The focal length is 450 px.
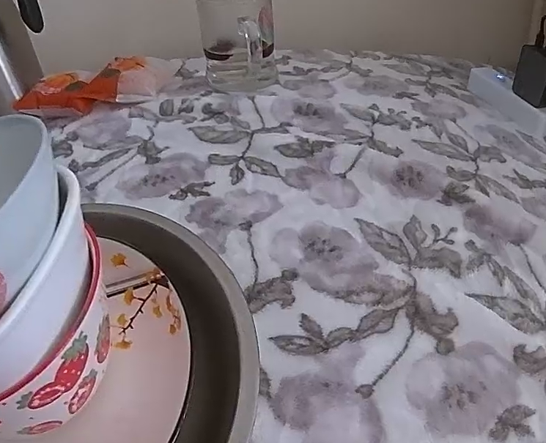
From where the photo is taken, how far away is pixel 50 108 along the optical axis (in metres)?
0.475

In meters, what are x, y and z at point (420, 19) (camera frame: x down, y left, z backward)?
(-0.313, -0.223, -0.602)

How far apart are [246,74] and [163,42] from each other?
0.624 feet

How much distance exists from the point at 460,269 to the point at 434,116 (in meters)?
0.228

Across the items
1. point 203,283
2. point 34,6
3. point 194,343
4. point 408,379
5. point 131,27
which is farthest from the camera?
point 131,27

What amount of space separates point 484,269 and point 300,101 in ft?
0.861

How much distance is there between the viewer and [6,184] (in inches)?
6.32

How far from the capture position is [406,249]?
1.018 feet

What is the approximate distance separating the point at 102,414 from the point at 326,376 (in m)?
0.125

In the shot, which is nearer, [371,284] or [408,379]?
[408,379]

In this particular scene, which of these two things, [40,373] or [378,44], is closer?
[40,373]

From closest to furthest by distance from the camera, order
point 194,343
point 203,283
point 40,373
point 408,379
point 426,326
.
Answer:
1. point 40,373
2. point 194,343
3. point 203,283
4. point 408,379
5. point 426,326

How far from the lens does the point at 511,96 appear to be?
47.0cm

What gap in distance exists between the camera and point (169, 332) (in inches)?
7.93

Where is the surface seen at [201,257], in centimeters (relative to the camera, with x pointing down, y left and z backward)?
(1.8, 3.5, -22.1)

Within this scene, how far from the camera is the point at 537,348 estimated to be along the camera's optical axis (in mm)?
249

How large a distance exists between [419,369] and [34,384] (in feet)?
0.662

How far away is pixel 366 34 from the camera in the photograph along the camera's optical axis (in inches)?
24.26

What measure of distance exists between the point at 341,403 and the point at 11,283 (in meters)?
0.177

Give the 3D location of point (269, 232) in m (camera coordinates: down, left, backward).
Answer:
(0.008, 0.003, -0.323)

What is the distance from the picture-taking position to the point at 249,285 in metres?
0.286

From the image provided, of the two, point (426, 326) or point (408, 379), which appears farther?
point (426, 326)

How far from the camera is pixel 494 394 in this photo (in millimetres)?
227
